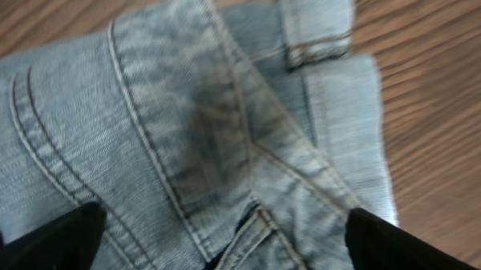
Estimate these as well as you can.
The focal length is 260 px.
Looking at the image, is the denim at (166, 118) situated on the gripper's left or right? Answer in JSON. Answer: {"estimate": "left"}
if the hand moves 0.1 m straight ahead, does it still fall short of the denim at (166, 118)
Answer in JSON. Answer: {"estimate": false}
